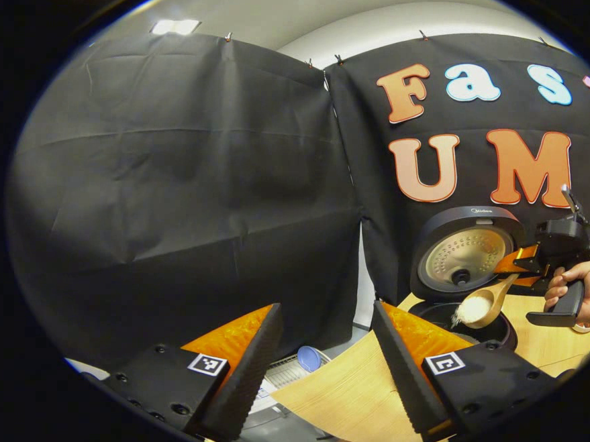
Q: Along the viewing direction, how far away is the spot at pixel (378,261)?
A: The depth is 119cm.
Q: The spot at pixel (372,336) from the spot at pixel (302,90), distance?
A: Roughly 124cm.
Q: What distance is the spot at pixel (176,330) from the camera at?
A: 50cm or so.
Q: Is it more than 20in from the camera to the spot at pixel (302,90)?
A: yes
